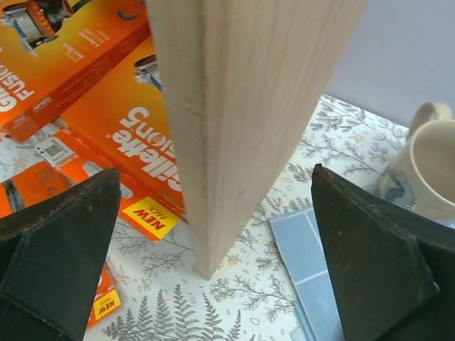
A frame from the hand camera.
Suppose the picture is rotated 180 degrees. Which side of the gripper would the orange pack at column 30, row 55 then be on, right or left?
1: right 2: left
1

Would moving the gripper left in the camera's view bring it closer to the orange pack at column 30, row 55?
1: no 2: yes
2

